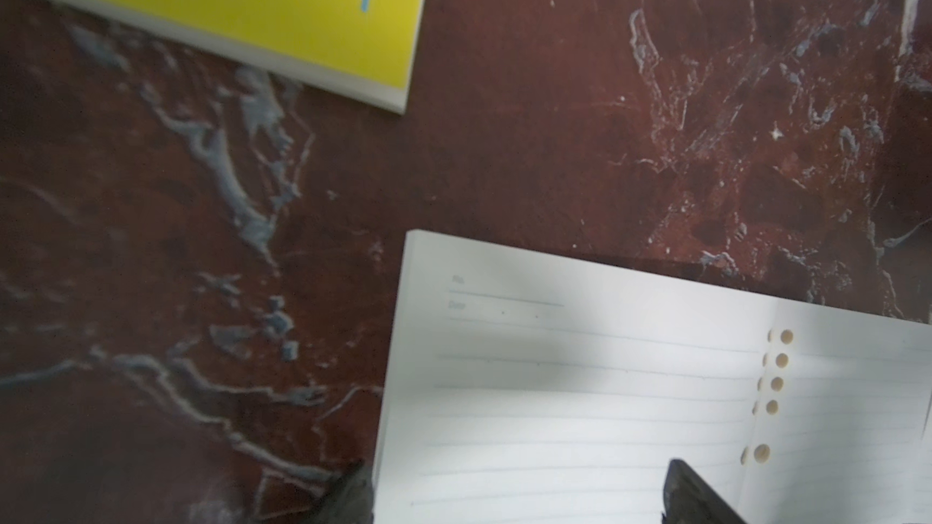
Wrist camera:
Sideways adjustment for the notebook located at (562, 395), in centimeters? right 1.4 cm
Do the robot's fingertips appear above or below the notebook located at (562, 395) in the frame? below
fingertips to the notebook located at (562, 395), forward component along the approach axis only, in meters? 0.025 m
